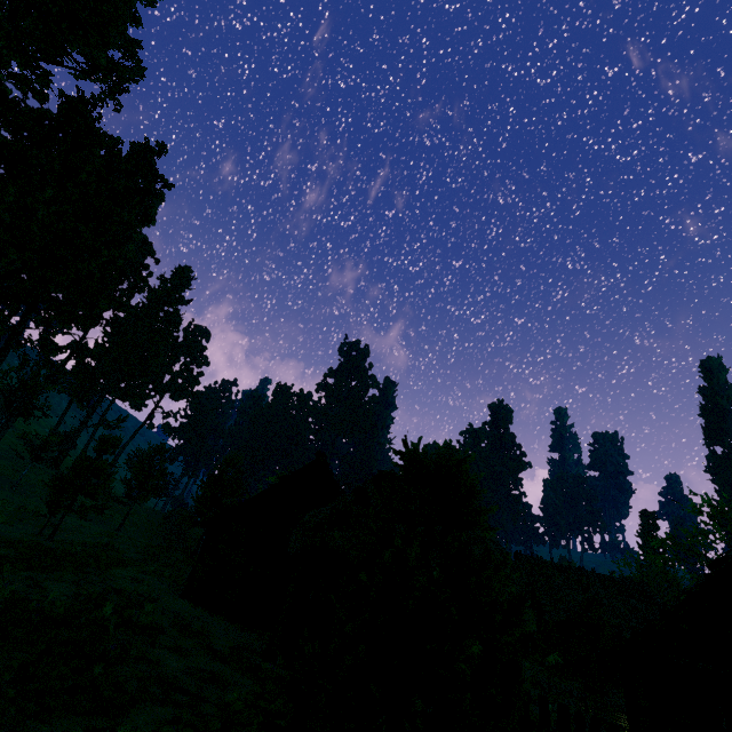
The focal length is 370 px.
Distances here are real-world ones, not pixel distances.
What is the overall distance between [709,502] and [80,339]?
68.1 m

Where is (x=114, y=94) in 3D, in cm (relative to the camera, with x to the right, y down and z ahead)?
(-1639, -1773, 2389)

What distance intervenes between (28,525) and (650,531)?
268 feet

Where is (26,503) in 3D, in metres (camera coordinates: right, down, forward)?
(-27.17, 11.04, 29.33)

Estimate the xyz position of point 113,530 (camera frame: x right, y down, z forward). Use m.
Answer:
(-24.03, 15.64, 34.88)

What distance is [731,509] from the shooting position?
32.8m

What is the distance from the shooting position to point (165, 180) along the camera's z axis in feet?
110

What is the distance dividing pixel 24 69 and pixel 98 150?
507cm

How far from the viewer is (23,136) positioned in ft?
64.6

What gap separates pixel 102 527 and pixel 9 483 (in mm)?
8622

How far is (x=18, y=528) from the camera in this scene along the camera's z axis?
22703 mm

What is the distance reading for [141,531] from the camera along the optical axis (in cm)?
4300

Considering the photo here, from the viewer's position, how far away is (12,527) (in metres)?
22.4

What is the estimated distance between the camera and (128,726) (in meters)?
4.79

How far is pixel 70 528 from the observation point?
89.2 feet

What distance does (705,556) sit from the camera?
3228 centimetres
